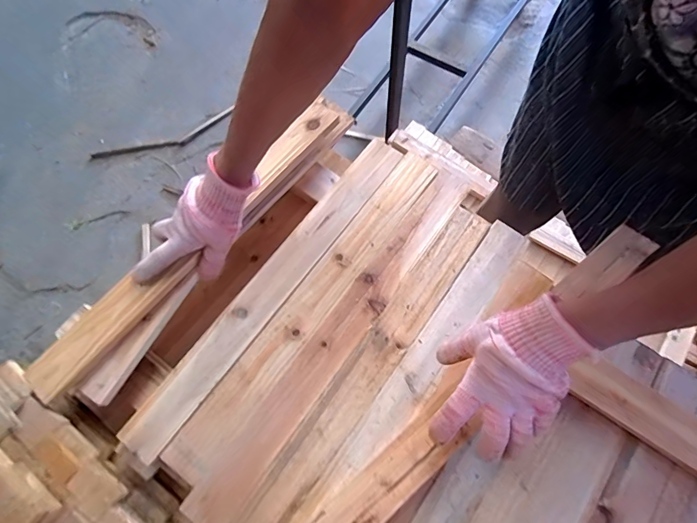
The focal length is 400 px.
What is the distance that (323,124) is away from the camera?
1.808 ft

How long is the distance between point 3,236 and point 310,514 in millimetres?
2170

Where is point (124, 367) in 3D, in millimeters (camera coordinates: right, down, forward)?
(-263, 124, 468)

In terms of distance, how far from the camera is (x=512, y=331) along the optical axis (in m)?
0.378

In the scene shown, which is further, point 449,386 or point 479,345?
point 449,386

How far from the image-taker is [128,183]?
1.974 m

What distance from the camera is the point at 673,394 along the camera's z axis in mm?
469

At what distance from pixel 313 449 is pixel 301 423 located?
0.103ft

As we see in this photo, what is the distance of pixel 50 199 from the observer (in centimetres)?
190.9

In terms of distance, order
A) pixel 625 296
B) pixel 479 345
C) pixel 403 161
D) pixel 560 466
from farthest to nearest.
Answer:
pixel 403 161
pixel 560 466
pixel 479 345
pixel 625 296

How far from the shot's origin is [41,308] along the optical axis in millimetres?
1725

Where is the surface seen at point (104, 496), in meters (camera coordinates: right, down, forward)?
(-0.247, 0.238, 0.405)

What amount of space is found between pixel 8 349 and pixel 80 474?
167.0 centimetres

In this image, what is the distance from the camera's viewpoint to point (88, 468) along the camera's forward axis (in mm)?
417

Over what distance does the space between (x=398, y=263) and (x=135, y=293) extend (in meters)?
0.328

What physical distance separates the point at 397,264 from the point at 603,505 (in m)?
0.350

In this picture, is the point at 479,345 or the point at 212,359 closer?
the point at 479,345

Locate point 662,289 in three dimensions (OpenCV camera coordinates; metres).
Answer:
(0.248, 0.022, 0.315)

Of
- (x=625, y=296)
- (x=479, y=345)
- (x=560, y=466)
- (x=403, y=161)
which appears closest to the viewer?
(x=625, y=296)

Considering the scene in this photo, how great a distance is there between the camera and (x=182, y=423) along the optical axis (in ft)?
1.487

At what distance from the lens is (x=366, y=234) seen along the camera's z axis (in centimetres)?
53.4

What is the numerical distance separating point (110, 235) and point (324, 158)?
1.644m
